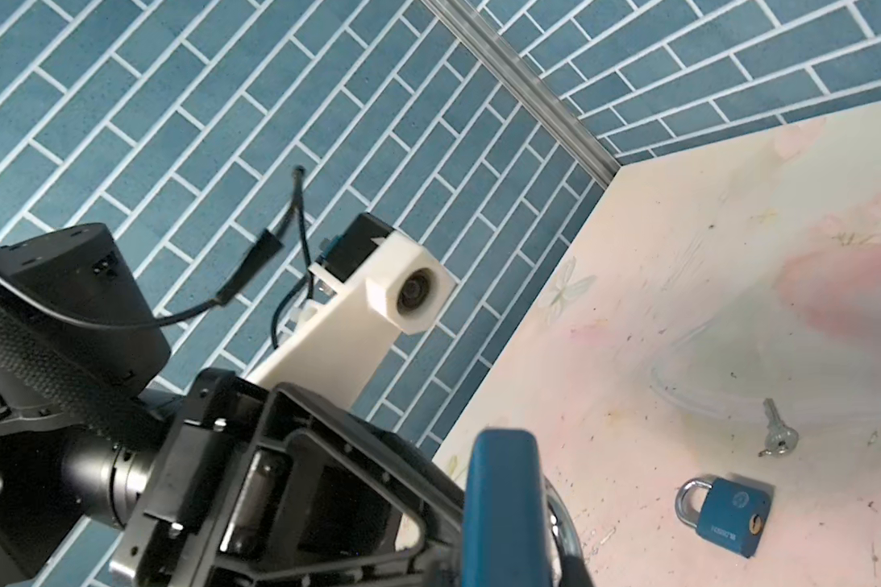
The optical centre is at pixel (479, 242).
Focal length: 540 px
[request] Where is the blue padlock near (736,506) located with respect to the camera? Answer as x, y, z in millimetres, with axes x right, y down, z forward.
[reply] [144, 132, 334]
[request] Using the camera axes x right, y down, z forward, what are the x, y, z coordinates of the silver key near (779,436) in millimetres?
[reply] [181, 97, 354]
